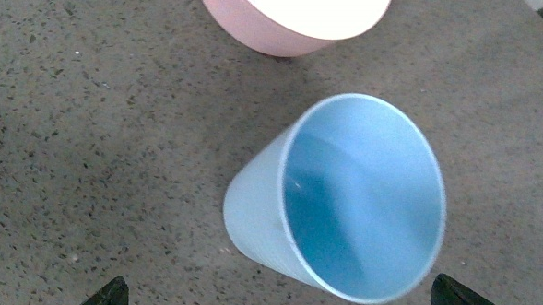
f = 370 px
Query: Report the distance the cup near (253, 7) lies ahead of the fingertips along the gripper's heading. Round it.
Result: 11 cm in the pointing direction.
